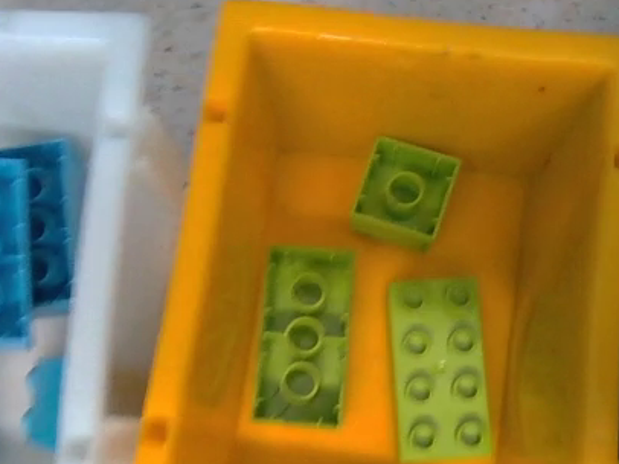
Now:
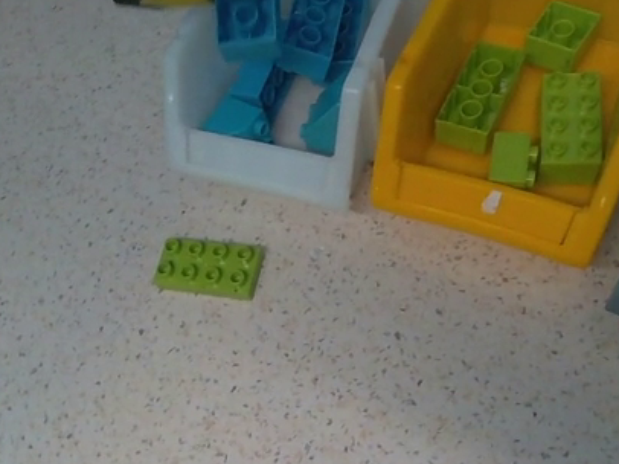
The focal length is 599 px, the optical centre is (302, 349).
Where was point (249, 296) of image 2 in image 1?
out of view
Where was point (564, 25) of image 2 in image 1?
[407, 182]
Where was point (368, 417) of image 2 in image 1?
out of view
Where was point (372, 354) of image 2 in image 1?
out of view
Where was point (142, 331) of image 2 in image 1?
out of view
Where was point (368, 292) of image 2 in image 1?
out of view
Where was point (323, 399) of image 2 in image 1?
out of view
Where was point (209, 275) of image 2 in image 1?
out of view
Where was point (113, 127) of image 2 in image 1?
out of view
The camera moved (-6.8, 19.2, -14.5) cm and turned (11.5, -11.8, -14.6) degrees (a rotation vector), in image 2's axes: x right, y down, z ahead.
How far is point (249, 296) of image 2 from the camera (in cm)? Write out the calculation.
Same point in image 1: out of view, so can't triangulate
Estimated depth ≈ 35.3 cm
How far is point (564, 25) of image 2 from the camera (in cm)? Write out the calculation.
Same point in image 1: (407, 182)
Lens distortion: small
Corrected for the turn = (407, 182) rotated by (-11.5, 11.8, 14.6) degrees = (560, 347)
Disparity in y = 347 − 25 = 322 px
Pixels from centre = 347 − 349 = -2 px
Depth = (focal length × move down − pixels from centre × move ahead) ÷ disparity = (599 × 19.2 − (-2) × (-14.5)) ÷ 322 = (11500.8 − 29) ÷ 322 = 11471.8 ÷ 322 = 35.6 cm
